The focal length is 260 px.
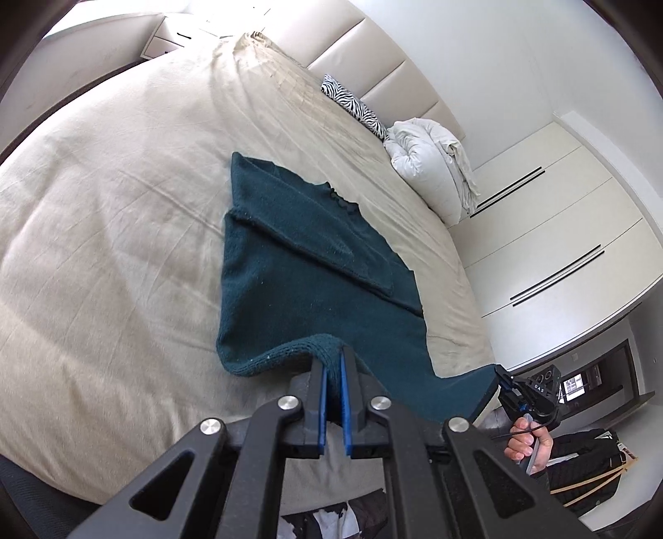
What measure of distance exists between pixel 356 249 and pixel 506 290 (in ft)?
5.797

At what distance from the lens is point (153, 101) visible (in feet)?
0.805

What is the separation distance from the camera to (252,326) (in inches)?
9.33

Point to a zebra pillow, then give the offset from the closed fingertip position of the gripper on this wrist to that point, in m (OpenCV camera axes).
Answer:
[352,104], offset (0.129, -1.121, 1.120)

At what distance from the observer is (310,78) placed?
1.157 m

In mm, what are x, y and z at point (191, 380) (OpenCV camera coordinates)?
(-114, 78, 174)

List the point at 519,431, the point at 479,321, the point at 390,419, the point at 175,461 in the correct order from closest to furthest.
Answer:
the point at 175,461, the point at 390,419, the point at 519,431, the point at 479,321

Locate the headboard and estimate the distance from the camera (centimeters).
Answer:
(373, 71), 126.8 centimeters

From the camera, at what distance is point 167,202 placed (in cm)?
22.0

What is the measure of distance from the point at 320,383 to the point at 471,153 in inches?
103.35

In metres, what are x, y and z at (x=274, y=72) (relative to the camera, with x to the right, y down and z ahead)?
(-0.233, -0.876, 0.762)

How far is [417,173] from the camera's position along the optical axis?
3.805 ft

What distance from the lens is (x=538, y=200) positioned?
1.537 meters

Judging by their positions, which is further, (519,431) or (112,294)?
(519,431)

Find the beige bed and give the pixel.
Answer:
(104, 232)

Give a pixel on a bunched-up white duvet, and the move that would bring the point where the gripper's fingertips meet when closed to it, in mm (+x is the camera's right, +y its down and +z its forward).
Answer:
(431,166), offset (518, -646, 1012)

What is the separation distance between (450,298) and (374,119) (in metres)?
1.232

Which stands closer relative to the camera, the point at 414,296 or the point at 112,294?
the point at 112,294

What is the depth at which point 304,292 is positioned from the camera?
31.8 centimetres

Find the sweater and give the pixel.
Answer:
(315, 265)

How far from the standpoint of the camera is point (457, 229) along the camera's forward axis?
2114 mm

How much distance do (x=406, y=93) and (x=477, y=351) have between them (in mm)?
1704
